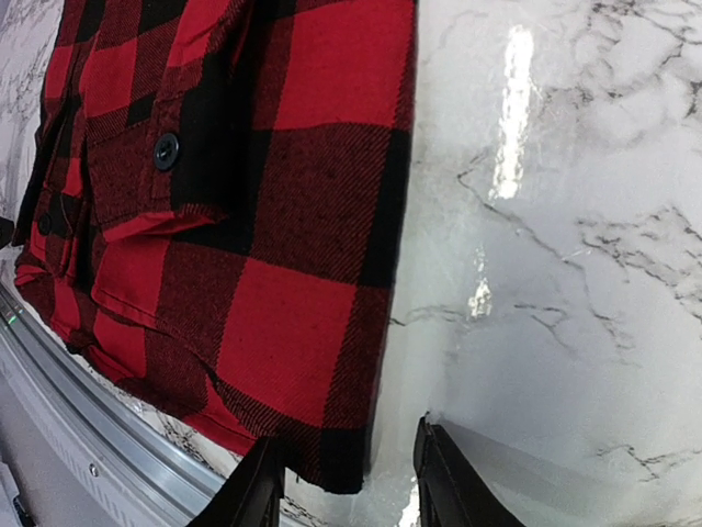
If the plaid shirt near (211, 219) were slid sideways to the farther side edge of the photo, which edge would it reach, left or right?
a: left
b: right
b
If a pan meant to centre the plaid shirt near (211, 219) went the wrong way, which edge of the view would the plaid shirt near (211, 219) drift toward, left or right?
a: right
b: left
b
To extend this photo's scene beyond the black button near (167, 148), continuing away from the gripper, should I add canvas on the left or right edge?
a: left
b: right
a
